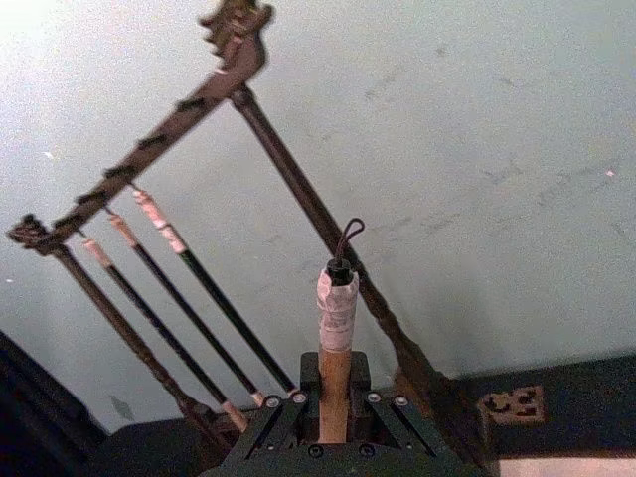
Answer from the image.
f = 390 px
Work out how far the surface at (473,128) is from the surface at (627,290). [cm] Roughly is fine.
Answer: 17 centimeters.
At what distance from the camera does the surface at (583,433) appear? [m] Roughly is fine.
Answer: 0.28 meters.
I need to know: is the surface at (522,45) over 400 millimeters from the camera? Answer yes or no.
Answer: No.
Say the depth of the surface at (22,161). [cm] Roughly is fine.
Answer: 51 centimeters.
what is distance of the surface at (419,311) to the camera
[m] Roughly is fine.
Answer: 0.39 meters.
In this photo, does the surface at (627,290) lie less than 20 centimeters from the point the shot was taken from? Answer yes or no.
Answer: No.
